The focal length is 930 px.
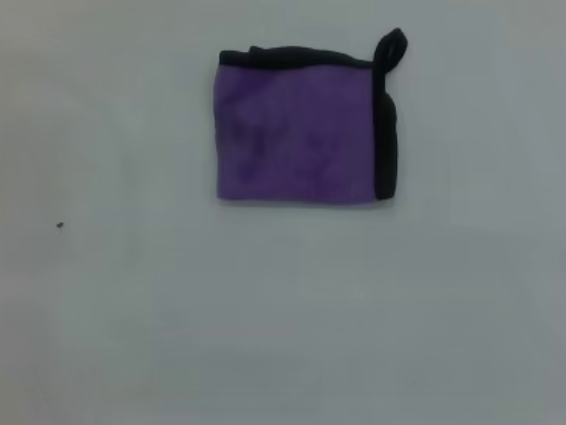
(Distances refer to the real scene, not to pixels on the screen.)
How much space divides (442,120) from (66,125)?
9.72 inches

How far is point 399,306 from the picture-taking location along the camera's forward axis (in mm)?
535

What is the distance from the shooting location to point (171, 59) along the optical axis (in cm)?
65.0

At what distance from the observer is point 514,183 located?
1.893ft

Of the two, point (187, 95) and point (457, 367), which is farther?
point (187, 95)

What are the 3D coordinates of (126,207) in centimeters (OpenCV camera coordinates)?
(-9.8, -0.3, 58.5)

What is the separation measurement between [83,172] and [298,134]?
0.140 metres

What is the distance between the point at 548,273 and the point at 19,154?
1.121 ft

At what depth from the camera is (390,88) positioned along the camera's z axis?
2.049 ft

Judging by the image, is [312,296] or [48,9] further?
[48,9]

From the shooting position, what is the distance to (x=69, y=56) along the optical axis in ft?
2.156

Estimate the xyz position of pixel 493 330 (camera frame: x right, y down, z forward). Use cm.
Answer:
(11.8, 6.7, 52.3)

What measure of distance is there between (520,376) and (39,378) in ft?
0.879

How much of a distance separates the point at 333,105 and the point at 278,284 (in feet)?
0.442

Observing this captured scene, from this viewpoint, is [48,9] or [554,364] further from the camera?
[48,9]

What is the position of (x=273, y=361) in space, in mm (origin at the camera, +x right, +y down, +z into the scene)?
(-5, 84, 521)

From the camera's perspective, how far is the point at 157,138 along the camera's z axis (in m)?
0.613

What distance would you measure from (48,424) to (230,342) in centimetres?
10.9

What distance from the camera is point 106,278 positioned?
1.831ft

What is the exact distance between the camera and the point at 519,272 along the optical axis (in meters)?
0.542

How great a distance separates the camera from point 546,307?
1.734 ft
